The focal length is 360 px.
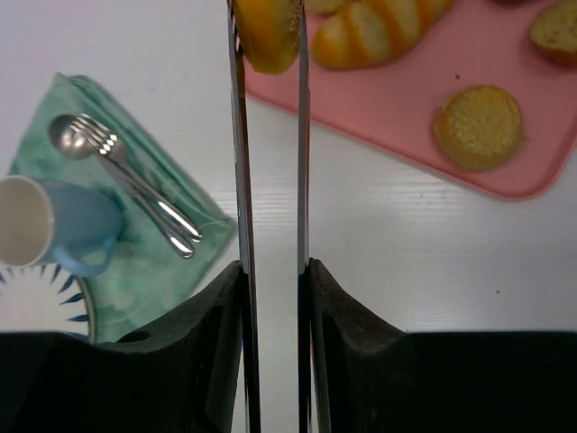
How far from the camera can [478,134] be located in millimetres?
264

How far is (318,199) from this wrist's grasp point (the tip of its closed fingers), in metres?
0.19

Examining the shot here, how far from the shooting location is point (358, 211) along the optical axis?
32.7 centimetres

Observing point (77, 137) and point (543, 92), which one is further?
point (77, 137)

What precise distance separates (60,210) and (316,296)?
287mm

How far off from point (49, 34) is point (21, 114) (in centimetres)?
9.9

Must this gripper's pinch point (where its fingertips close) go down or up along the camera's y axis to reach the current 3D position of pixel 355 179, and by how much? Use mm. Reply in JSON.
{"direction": "up", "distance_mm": 56}

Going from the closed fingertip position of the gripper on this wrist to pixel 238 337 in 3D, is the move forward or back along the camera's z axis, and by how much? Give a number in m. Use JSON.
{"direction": "back", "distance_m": 0.040}

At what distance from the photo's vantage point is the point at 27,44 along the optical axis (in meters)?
0.42

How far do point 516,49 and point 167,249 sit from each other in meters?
0.37

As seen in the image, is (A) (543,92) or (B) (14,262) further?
(B) (14,262)

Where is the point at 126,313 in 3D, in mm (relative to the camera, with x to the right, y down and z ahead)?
(-180, 104, 389)

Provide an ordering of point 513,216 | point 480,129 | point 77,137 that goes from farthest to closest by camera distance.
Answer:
point 77,137 > point 513,216 > point 480,129

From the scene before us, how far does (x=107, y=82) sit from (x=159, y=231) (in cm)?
17.6

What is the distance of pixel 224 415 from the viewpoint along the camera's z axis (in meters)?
0.09

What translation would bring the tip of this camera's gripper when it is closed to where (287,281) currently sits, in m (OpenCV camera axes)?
(0.002, 0.042, 0.198)

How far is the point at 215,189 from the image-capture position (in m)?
0.36

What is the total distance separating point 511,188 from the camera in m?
0.29

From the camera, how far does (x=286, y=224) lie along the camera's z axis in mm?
345

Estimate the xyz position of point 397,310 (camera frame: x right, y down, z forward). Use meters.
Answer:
(0.097, 0.083, 0.321)

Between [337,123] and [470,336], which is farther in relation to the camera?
[337,123]

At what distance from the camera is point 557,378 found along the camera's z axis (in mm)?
31

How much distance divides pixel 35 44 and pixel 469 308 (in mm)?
545

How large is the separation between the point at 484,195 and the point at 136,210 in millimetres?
341

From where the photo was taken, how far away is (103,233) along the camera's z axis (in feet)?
1.17

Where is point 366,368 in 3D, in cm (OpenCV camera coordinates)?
(0.9, 1.8, 4.3)

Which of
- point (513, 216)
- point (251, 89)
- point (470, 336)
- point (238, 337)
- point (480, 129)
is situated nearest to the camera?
point (470, 336)
